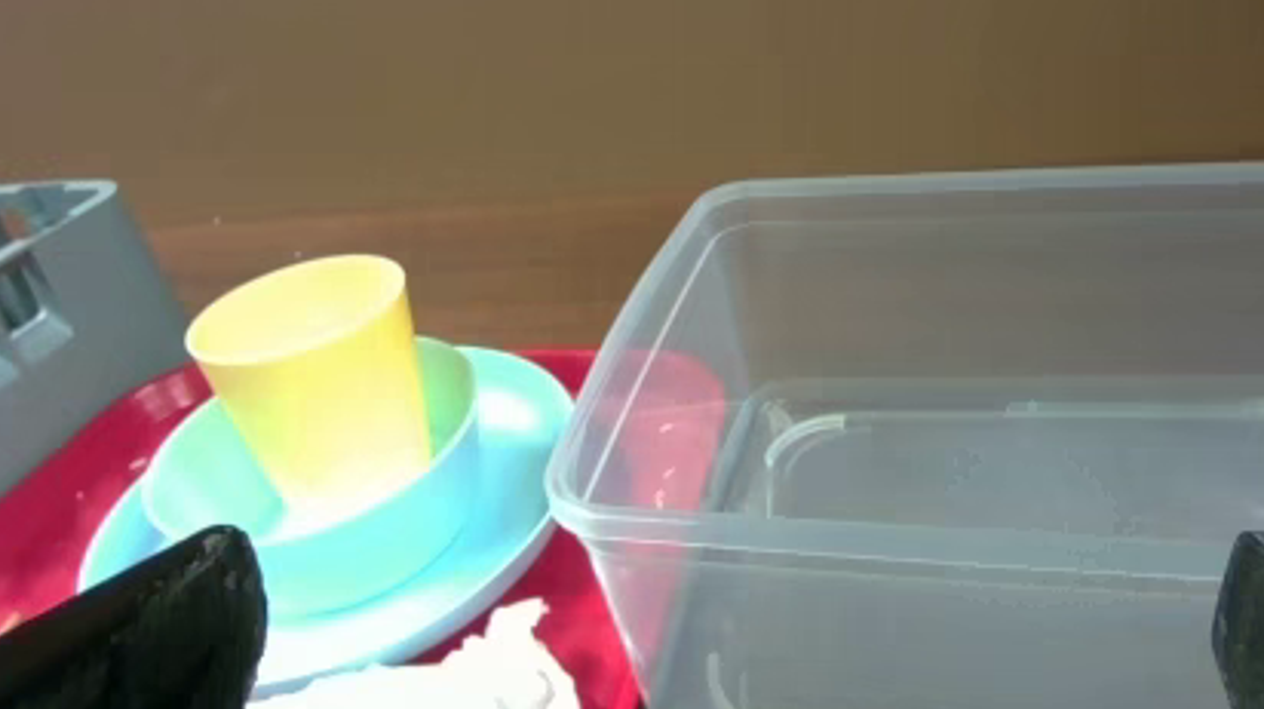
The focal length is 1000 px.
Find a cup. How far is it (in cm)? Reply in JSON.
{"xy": [302, 342], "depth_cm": 35.6}
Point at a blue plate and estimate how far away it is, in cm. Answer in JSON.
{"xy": [412, 615], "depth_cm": 32.7}
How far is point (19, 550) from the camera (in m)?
0.400
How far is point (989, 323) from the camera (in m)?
0.380
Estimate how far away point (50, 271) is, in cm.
45.0
